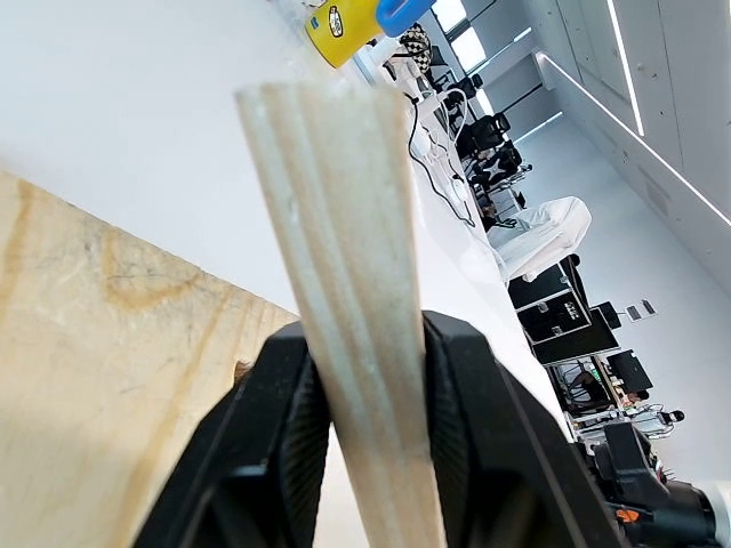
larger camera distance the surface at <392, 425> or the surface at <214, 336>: surface at <214, 336>
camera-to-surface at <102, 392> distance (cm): 9.2
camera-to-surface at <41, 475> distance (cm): 7.6
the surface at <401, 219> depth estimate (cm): 6.3
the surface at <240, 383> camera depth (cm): 6.5
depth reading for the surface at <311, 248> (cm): 6.4
